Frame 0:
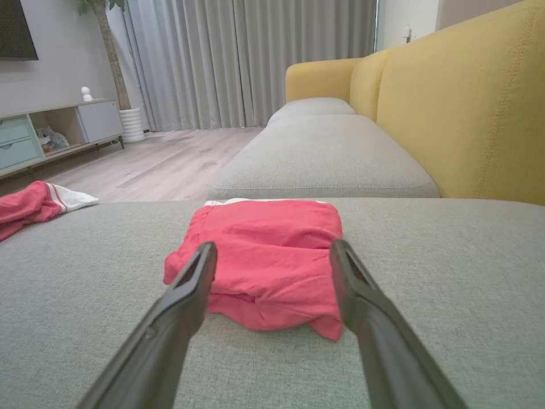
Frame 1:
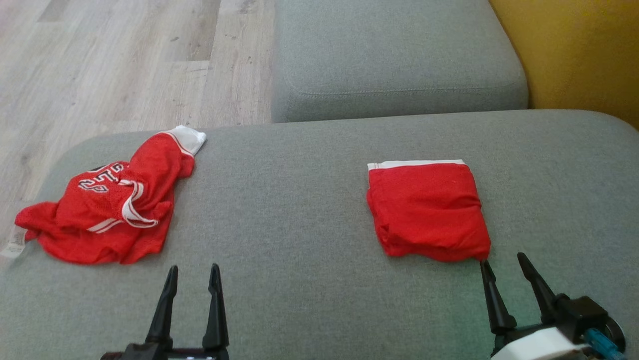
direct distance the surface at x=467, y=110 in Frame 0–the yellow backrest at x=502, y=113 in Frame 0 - 3 inches
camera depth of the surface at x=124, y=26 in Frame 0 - 136 inches
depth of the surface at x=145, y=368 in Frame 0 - 2 inches
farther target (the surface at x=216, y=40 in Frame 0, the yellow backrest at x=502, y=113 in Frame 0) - The surface at x=216, y=40 in Frame 0
